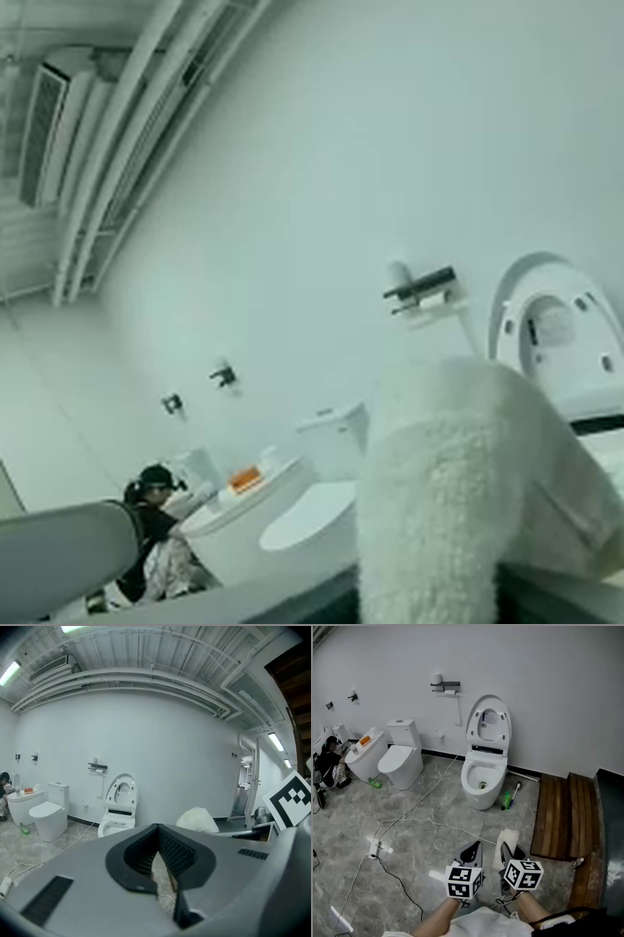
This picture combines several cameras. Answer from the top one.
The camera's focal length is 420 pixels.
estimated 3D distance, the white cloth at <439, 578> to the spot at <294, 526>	5.3 feet
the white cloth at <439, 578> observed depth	0.2 feet
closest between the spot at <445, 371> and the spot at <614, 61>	the spot at <445, 371>
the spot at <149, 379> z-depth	13.5 feet
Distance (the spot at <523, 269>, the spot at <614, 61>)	2.2 feet
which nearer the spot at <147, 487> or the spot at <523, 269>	the spot at <523, 269>
